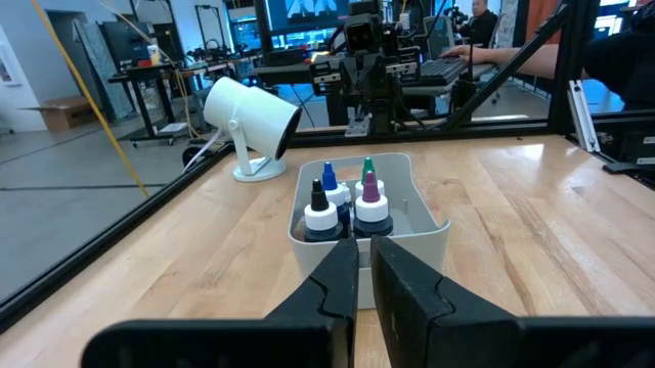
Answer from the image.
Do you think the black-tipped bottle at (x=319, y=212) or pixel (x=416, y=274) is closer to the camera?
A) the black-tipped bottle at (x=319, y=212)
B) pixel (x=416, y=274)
B
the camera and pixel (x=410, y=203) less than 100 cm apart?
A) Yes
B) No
A
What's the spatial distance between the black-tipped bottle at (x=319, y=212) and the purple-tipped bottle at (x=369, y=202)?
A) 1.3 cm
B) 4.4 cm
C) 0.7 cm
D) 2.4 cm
B
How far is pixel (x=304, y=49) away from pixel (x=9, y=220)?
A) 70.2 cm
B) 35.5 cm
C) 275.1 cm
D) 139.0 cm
C
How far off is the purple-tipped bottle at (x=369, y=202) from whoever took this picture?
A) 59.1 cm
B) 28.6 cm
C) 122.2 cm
B
